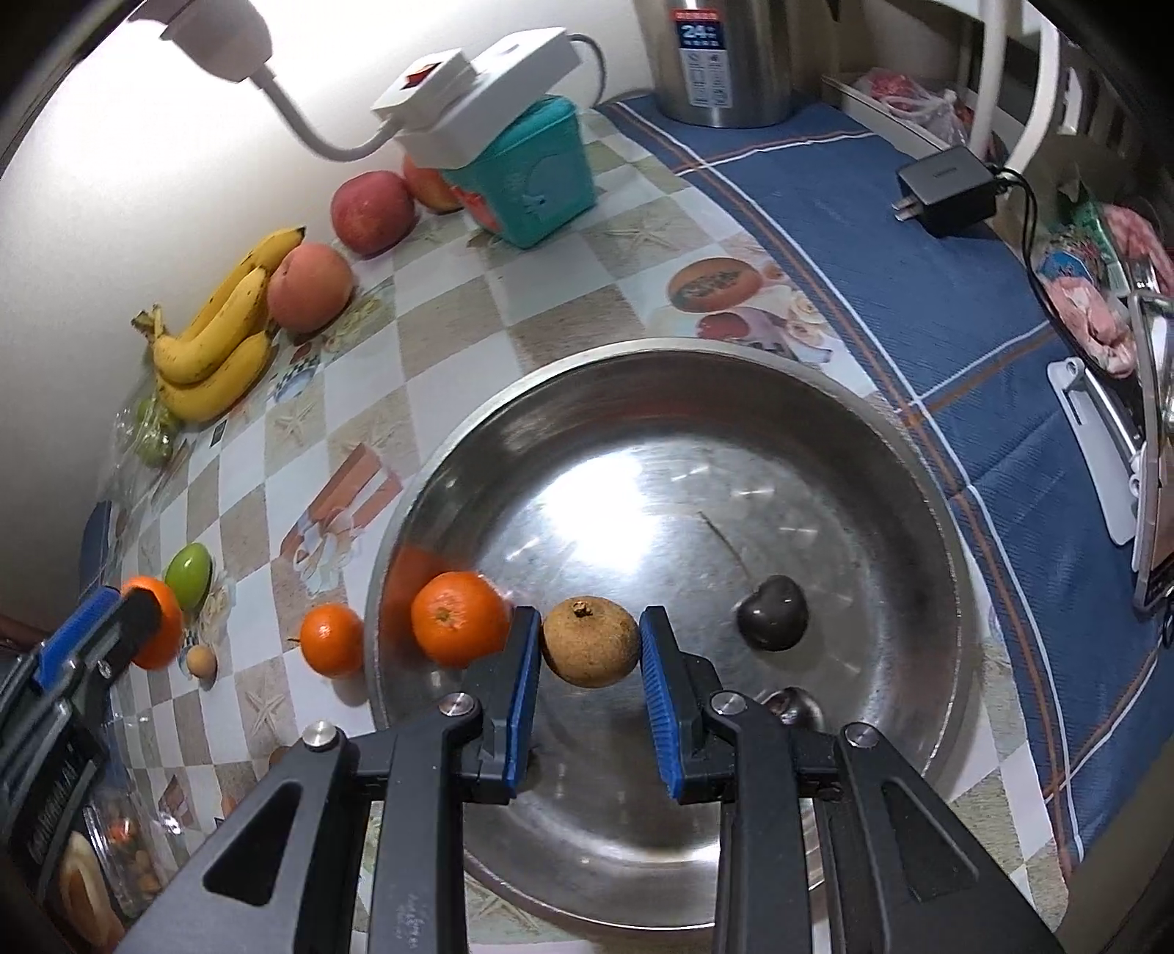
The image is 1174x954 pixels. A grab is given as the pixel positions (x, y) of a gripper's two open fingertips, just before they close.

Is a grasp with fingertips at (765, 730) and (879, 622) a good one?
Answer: No

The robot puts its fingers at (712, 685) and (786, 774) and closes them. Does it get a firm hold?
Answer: No

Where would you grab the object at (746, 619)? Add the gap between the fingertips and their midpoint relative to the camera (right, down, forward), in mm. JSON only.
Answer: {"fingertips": [[751, 557], [786, 679]], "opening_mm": 49, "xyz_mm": [69, 43, 155]}

